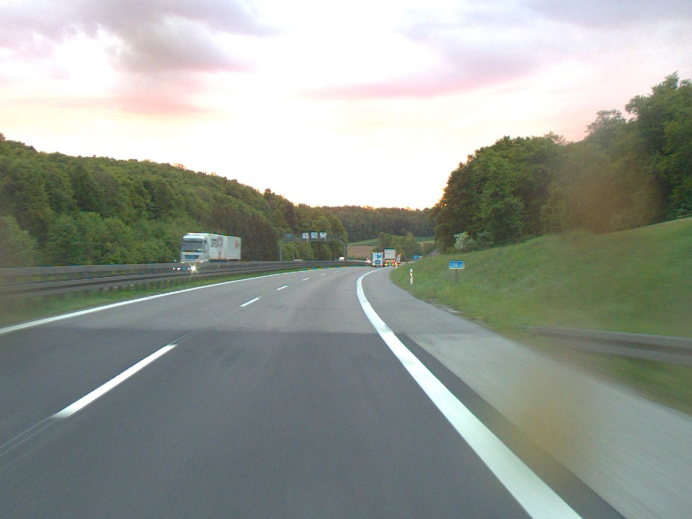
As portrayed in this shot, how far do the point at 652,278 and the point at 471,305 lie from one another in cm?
860

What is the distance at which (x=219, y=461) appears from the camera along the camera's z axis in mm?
6394

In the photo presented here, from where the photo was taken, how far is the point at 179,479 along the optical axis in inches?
235

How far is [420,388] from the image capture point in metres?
10.2

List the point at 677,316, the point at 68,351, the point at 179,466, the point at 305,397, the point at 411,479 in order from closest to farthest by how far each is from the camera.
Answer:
the point at 411,479 < the point at 179,466 < the point at 305,397 < the point at 68,351 < the point at 677,316

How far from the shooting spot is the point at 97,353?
13.4m

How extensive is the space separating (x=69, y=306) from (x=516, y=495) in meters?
19.6

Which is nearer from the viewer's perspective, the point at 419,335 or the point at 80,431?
the point at 80,431

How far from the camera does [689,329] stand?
514 inches

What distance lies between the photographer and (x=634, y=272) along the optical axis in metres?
19.5

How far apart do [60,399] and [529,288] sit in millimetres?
18924

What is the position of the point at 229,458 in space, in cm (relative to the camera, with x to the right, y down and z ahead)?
(-91, 148, 651)

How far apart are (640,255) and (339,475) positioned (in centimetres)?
1759

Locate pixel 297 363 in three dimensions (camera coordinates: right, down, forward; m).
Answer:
(-0.74, 1.48, 12.46)

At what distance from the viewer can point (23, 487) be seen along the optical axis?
5.67 meters

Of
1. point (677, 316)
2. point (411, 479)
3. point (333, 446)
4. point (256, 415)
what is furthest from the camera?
point (677, 316)

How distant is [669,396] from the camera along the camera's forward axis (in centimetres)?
942

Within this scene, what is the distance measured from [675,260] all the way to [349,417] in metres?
12.5

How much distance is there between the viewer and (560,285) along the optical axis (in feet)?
76.7

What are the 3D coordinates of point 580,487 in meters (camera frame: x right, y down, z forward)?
(1.64, 1.52, 5.88)

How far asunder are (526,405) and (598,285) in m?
13.2

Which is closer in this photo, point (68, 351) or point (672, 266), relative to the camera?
point (68, 351)

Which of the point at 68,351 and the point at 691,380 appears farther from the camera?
the point at 68,351
